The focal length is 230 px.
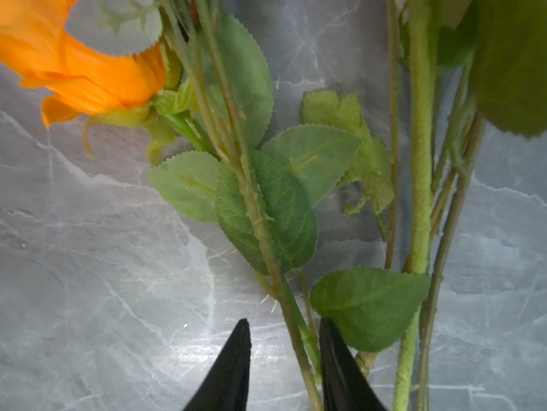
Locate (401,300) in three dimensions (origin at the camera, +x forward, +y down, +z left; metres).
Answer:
(0.093, 0.037, -0.053)

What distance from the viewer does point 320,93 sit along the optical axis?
0.113m

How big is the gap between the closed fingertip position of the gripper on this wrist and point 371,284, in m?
0.041

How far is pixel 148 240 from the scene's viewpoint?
0.415 ft

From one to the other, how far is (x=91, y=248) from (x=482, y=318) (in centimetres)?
21.7

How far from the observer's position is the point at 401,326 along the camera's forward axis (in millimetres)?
94

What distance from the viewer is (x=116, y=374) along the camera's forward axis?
132 millimetres

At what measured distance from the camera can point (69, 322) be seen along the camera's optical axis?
5.13 inches

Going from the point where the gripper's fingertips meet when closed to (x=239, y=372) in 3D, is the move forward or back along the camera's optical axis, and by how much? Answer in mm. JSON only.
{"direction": "back", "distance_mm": 20}

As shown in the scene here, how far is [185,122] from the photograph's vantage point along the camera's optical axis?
0.105 m

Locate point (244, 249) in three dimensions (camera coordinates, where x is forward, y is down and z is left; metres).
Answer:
(0.101, 0.017, 0.012)

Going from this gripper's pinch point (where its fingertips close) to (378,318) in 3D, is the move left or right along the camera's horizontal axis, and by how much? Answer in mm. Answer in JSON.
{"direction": "right", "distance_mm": 40}

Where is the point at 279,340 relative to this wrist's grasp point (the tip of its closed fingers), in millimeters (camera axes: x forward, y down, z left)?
(33, 21, 1)

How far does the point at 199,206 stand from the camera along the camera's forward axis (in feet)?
0.378

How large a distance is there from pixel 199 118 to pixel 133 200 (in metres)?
0.058

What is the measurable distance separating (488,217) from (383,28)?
0.367 feet

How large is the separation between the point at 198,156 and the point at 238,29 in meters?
0.053

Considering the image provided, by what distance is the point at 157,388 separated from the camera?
0.132 m

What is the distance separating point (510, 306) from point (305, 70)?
0.547 ft

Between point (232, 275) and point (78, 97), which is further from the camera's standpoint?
point (232, 275)

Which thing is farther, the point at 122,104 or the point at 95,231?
the point at 95,231

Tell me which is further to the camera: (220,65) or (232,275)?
(232,275)

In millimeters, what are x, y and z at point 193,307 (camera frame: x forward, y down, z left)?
(128, 51, 43)

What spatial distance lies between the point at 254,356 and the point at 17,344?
12.6 cm

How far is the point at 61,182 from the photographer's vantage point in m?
0.126
